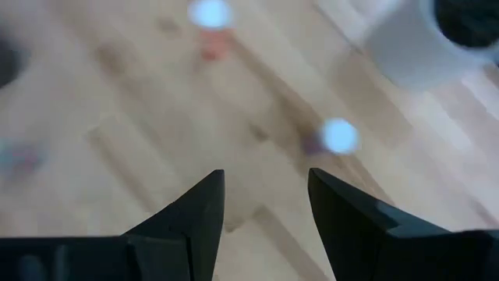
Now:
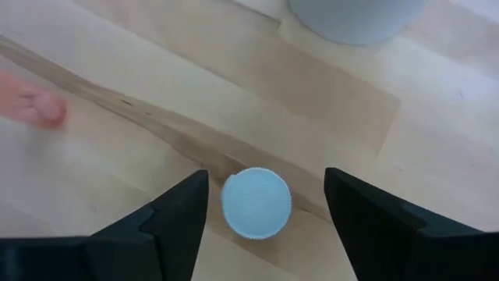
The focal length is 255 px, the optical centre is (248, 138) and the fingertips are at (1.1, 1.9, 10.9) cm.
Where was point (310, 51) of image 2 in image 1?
[374, 82]
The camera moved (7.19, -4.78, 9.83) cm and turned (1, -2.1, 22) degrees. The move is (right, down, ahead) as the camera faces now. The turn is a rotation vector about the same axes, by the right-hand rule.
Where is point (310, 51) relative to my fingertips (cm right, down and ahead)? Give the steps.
Match in image 1: (374, 82)
Lens distortion: small
With the camera's turn undone = (374, 82) rotated by (-1, 2.1, -22) degrees = (355, 40)
Parallax in x = 355 - 310 = 45 px
Pixels from centre = 355 - 248 = 107 px
Depth = (focal length * move right - pixels from centre * move ahead) / parallax = (255 * 7.19 - 107 * 9.83) / 45 = (1833.45 - 1051.81) / 45 = 781.64 / 45 = 17.4 cm
Right of the camera = (x - centre x) * depth / focal length = (310 - 248) * 17.4 / 255 = 4.2 cm
Down from the camera = (y - centre y) * depth / focal length = (51 - 138) * 17.4 / 255 = -5.9 cm
From the fingertips = (right, down, depth) - fingertips = (4.2, -5.9, 17.4) - (1.1, 1.9, 10.9) = (3.1, -7.8, 6.5) cm
If I closed now, would that point be between the fingertips? no
